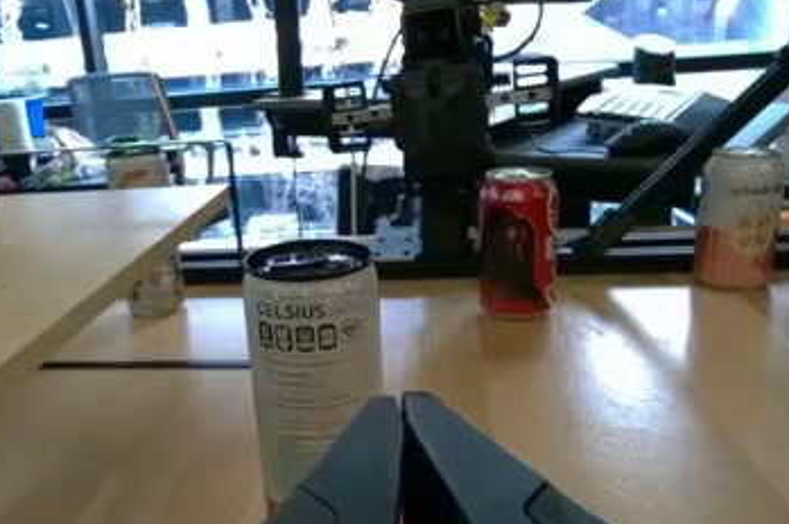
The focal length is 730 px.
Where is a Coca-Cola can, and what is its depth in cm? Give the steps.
Pixel: (518, 195)
Endpoints: (518, 168), (518, 315)
Apparent size = 315 − 168 = 147 px
Real size ≈ 12.4 cm
Distance from the camera = focal length × real size ÷ apparent size = 730 × 12.4 ÷ 147 = 61.6 cm
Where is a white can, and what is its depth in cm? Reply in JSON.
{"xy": [136, 166], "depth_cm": 66.1}
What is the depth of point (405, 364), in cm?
56.1
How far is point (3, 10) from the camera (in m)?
3.21
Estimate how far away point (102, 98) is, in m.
3.22
